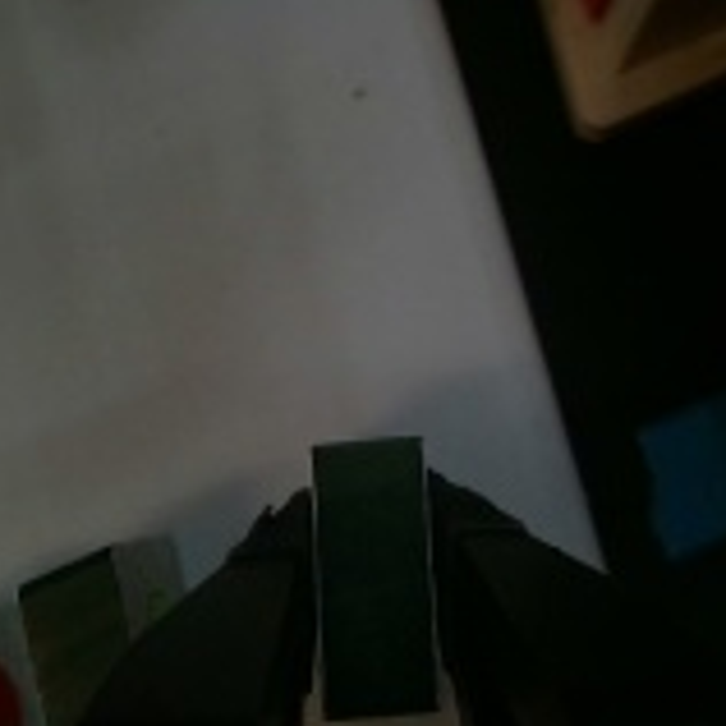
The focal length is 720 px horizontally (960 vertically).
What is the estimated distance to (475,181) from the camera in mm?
174

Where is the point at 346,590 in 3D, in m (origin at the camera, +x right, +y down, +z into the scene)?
(-0.003, 0.029, 0.121)

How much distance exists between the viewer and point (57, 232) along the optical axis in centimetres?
17.8

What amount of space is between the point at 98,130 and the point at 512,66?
0.334 feet

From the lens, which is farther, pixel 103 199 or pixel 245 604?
pixel 103 199

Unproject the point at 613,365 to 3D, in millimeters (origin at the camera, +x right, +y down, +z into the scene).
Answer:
(57, 1, 167)

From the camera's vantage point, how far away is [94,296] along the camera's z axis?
17.5cm

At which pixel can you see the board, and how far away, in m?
[66,264], 0.177 m

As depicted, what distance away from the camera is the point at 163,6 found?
0.601 feet

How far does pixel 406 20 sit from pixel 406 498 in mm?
97

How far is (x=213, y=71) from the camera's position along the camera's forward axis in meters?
0.180

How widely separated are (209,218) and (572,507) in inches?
3.93

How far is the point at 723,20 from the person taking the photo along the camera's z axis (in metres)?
0.164

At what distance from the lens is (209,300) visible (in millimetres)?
174

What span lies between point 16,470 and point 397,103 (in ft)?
0.375

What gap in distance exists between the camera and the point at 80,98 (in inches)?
7.14

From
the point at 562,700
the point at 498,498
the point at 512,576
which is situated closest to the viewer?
the point at 562,700

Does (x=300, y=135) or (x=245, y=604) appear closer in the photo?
(x=245, y=604)
